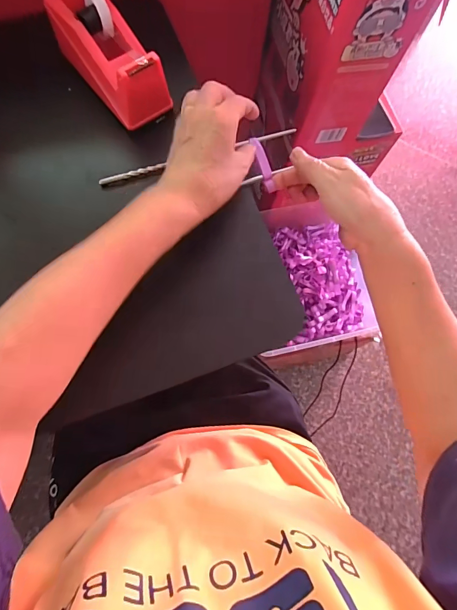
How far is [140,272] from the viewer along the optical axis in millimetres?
282

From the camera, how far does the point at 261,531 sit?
0.263 meters

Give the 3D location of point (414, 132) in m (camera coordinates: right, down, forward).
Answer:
(0.743, -0.691, 1.439)

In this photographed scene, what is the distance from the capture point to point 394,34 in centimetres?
41.7

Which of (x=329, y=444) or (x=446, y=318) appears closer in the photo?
(x=446, y=318)

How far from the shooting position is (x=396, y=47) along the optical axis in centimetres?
43.5

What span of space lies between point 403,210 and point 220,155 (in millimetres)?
1239

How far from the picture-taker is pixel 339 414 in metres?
1.084

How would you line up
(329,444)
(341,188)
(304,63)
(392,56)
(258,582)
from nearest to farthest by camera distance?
1. (258,582)
2. (341,188)
3. (392,56)
4. (304,63)
5. (329,444)

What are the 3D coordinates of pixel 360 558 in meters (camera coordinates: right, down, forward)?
(0.095, 0.183, 0.277)

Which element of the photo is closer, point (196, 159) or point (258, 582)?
point (258, 582)

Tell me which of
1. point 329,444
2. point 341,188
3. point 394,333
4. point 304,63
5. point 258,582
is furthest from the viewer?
point 329,444

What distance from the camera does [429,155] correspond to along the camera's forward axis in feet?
4.587

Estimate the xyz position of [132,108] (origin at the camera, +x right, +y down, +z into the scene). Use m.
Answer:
(-0.101, -0.207, 0.364)

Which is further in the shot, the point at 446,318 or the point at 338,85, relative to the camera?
the point at 338,85

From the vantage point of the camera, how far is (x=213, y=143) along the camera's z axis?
299 mm

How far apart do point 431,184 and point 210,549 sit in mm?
1473

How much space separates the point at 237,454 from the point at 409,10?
536mm

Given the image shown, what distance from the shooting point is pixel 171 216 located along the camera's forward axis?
0.921 ft

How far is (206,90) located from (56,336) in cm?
25.9

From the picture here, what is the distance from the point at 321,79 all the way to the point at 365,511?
1045mm

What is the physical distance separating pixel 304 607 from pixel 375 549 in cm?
10.3

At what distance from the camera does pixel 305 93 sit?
0.503 metres
